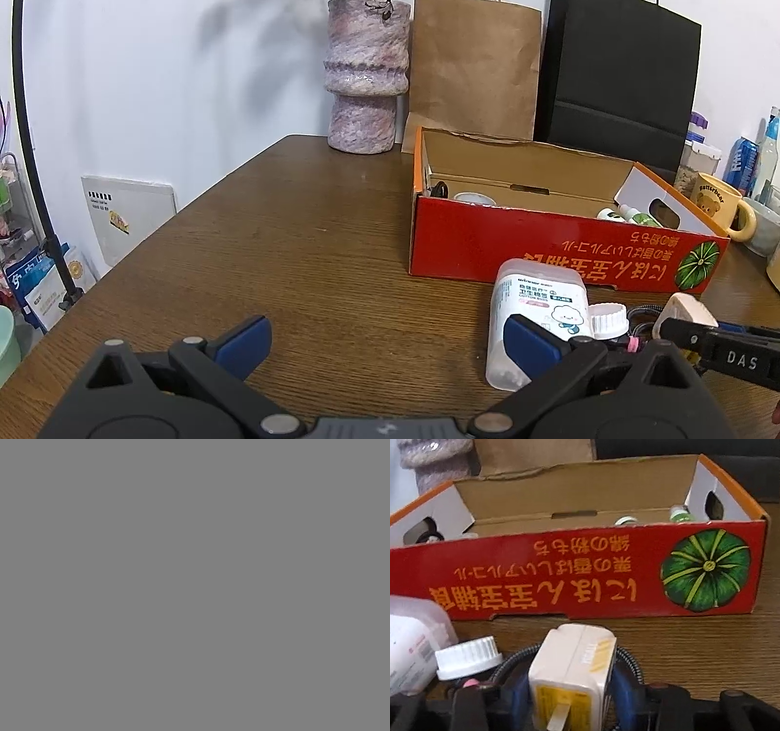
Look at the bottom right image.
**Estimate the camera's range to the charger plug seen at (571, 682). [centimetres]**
approx. 12.4 centimetres

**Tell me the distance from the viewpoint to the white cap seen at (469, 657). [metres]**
approx. 0.186 metres

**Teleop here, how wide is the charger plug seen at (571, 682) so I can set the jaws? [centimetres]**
approx. 3.0 centimetres

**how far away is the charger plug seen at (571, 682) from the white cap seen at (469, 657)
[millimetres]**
approx. 86 millimetres

